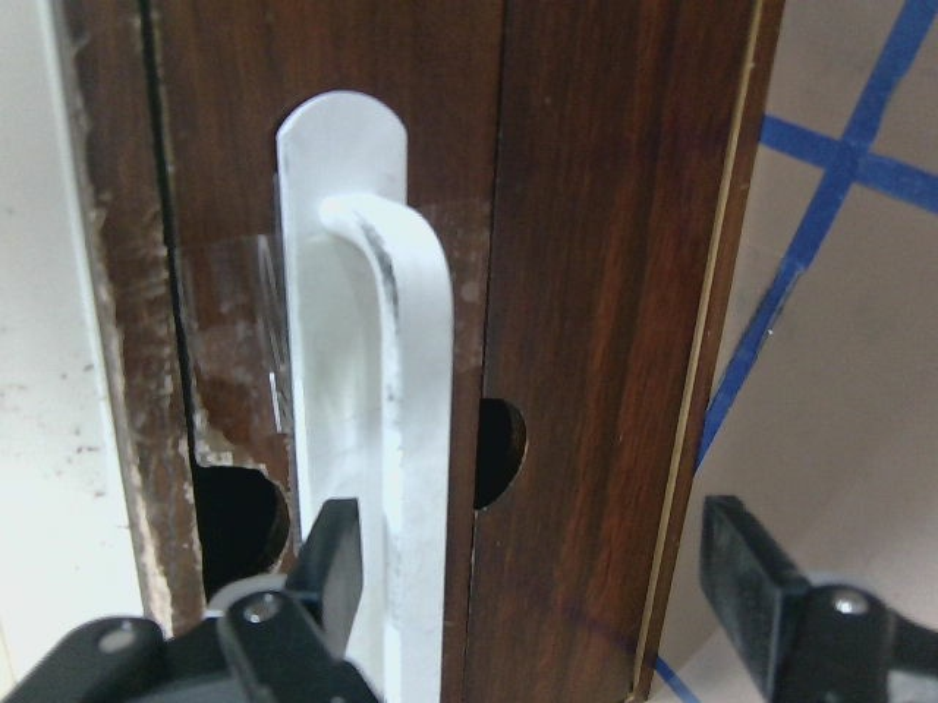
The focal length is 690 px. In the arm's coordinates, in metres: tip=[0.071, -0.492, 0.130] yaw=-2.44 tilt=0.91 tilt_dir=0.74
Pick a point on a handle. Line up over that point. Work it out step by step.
Handle: at (367, 366)
Where the gripper would land: (822, 402)
Offset right in the image ≈ -0.030 m
Offset up in the image ≈ 0.034 m
Image right, in the arm's axes = (cos(yaw), sin(yaw)) = (cos(-2.44), sin(-2.44)) = (-0.764, -0.645)
Image up, in the arm's axes = (-sin(yaw), cos(yaw)) = (0.645, -0.764)
Move = offset right × image right + offset up × image up = -0.030 × (-0.764, -0.645) + 0.034 × (0.645, -0.764) = (0.045, -0.007) m
Goal = tip + move = (0.071, -0.492) + (0.045, -0.007) = (0.116, -0.499) m
Length of the move = √(0.045² + (-0.007)²) = 0.046 m
Lined up before moving (within 0.02 m)? 0.046 ≥ 0.02, so no
